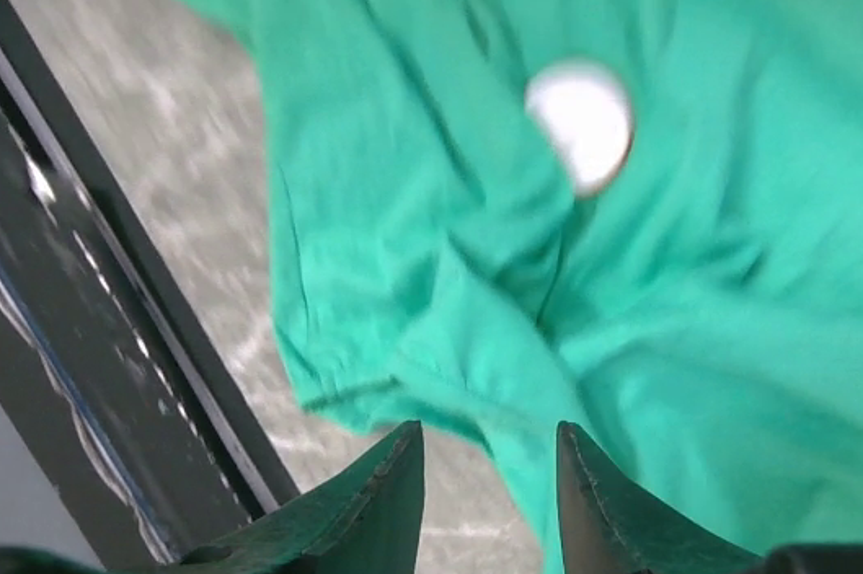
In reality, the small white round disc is 31 millimetres wide.
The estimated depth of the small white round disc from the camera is 227 millimetres.
